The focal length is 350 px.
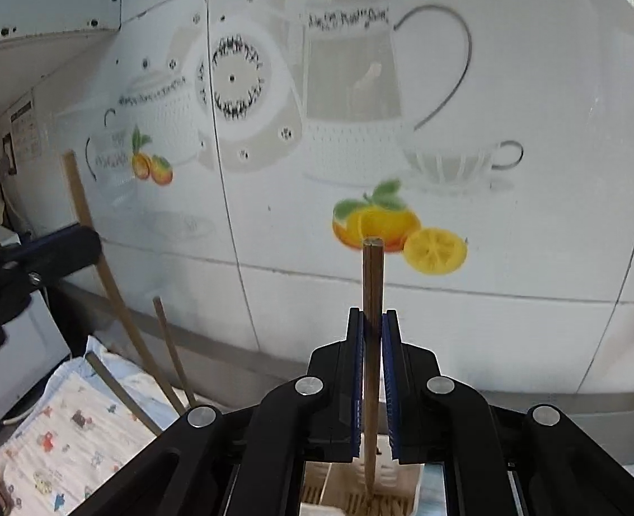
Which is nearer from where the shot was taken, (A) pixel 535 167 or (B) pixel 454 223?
(A) pixel 535 167

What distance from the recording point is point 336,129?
223mm

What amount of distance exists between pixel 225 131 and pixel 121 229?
0.22 metres

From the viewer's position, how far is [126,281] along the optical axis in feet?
1.42

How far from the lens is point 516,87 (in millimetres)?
163

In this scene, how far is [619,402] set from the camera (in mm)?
213

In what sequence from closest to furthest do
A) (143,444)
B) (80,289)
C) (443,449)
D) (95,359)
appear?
1. (443,449)
2. (95,359)
3. (143,444)
4. (80,289)

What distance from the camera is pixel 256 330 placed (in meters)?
0.36

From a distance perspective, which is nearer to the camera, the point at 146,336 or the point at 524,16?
the point at 524,16

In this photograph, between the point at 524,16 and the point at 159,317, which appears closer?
the point at 524,16

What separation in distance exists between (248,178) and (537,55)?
0.751ft

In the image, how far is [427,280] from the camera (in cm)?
24.9

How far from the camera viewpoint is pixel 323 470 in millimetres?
279

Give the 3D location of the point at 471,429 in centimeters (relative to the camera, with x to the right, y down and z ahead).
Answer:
(3.2, 3.9, 6.4)

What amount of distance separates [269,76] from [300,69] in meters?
0.03

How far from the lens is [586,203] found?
0.17m

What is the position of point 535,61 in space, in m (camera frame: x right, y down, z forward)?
(0.127, -0.117, 0.150)

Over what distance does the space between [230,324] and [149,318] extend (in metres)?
0.16

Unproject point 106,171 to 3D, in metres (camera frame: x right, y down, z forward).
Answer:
(-0.256, -0.095, 0.346)

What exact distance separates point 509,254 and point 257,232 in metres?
0.20

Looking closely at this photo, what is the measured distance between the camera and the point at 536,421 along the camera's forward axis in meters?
0.06

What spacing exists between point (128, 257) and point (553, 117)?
464mm

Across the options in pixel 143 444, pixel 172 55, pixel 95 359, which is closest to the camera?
pixel 95 359
